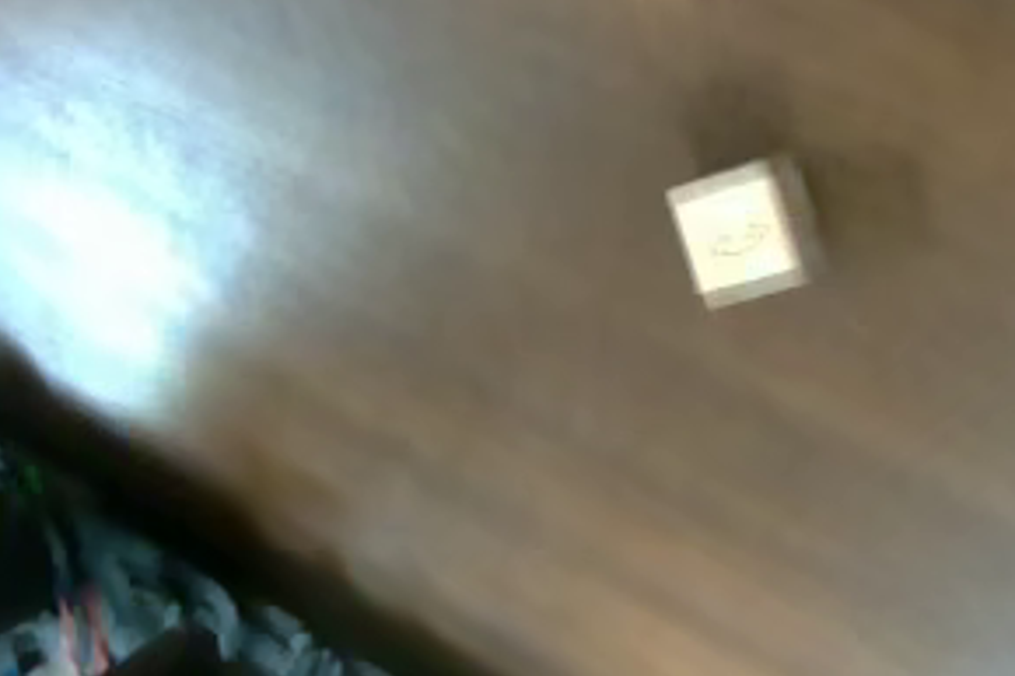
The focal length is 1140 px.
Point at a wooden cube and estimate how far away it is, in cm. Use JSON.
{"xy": [740, 211], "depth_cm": 31.3}
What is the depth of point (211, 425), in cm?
42.5
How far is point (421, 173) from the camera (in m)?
0.374
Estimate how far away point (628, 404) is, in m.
0.364
